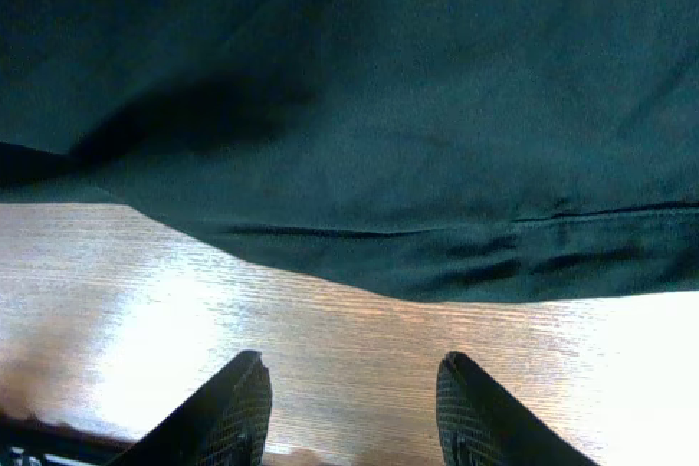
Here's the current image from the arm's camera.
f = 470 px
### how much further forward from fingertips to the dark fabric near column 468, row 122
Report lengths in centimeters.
11.3 centimeters.

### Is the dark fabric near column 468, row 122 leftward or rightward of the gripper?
Right.

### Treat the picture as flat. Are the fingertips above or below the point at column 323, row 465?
Above.

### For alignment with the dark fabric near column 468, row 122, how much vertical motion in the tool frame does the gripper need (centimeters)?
Up by 2.3 centimeters.

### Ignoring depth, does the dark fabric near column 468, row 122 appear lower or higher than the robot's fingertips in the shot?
Higher.

